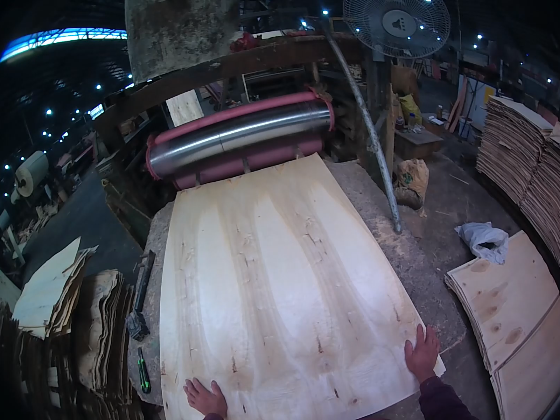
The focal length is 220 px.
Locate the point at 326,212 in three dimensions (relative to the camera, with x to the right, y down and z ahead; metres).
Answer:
(0.198, 0.011, 0.905)

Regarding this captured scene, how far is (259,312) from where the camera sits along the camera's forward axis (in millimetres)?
630

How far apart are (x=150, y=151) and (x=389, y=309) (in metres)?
1.41

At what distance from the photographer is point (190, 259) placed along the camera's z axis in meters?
0.85

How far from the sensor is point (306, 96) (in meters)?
1.21

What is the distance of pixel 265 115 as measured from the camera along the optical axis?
3.714 feet

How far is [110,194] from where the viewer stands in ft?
2.96

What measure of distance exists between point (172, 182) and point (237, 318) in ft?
3.89

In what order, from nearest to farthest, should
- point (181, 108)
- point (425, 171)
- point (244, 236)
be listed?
point (244, 236), point (425, 171), point (181, 108)

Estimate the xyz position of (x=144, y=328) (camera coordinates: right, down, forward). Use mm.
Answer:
(-530, 450, 615)

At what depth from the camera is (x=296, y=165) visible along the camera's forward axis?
120.4 cm

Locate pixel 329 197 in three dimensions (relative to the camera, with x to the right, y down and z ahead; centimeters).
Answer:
(22.8, -5.9, 97.9)

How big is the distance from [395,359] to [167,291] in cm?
83.7

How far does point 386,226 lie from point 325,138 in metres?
0.93

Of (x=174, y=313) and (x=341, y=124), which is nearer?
(x=174, y=313)

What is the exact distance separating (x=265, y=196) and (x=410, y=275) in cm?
74.7

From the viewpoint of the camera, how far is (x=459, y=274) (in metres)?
1.13

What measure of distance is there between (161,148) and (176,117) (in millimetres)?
3774

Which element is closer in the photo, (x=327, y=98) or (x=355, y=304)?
(x=355, y=304)

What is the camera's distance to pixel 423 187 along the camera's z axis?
1.71 m

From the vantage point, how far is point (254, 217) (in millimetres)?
965

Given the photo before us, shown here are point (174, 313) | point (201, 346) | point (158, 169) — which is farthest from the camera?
point (158, 169)

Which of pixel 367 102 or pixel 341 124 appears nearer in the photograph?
pixel 367 102
